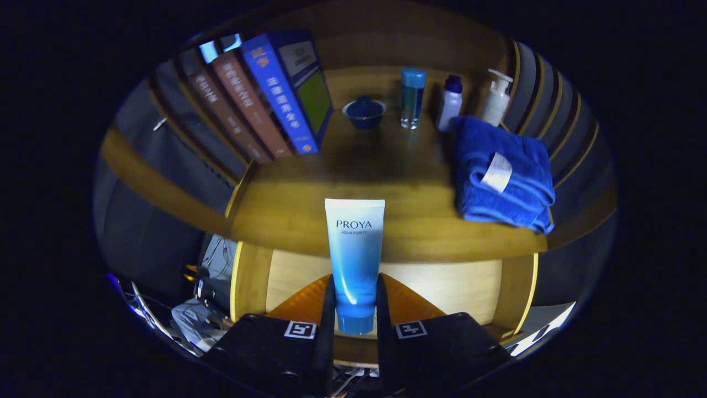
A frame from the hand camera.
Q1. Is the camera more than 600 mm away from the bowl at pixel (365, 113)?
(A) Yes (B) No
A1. (B) No

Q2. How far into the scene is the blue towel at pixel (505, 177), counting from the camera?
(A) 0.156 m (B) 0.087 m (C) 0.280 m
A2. (A) 0.156 m

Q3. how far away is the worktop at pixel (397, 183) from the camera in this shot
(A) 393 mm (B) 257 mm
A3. (B) 257 mm

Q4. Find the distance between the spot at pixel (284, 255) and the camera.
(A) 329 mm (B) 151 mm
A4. (A) 329 mm

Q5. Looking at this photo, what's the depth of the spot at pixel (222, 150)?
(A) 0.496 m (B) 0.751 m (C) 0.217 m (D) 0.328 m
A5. (C) 0.217 m

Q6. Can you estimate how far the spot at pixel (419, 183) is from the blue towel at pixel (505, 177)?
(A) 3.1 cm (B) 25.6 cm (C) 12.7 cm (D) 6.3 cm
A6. (C) 12.7 cm

